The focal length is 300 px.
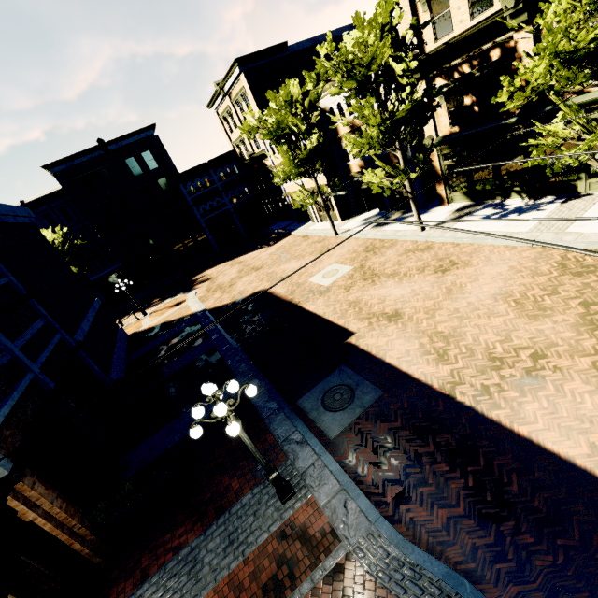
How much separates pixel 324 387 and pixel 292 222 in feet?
87.7

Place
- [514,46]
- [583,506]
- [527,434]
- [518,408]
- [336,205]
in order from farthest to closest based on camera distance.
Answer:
[336,205], [514,46], [518,408], [527,434], [583,506]

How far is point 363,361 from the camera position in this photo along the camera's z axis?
10.1m

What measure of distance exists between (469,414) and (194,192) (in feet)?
119

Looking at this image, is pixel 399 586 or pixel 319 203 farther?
pixel 319 203

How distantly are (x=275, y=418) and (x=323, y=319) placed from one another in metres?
5.37

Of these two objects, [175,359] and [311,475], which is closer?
[311,475]

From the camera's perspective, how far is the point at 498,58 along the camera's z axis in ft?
42.5

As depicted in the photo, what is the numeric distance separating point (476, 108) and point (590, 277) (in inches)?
410

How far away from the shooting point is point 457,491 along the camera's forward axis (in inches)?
232

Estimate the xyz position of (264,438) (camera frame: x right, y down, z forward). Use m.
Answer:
(-1.01, 4.15, 8.88)

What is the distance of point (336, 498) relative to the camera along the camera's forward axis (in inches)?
259

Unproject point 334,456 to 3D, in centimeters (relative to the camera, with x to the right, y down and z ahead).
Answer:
(91, 400, 760)

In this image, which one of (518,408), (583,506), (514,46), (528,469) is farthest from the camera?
(514,46)

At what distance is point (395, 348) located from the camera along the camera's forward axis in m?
10.0

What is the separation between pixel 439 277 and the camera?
41.3 feet

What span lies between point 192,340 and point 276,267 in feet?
28.2

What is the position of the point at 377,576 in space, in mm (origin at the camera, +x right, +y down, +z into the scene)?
(1359, 4825, 5207)

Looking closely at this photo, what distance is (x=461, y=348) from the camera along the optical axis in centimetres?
887

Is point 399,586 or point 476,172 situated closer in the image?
point 399,586

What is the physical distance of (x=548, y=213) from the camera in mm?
13047

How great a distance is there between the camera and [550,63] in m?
7.42

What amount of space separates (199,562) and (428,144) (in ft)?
67.5
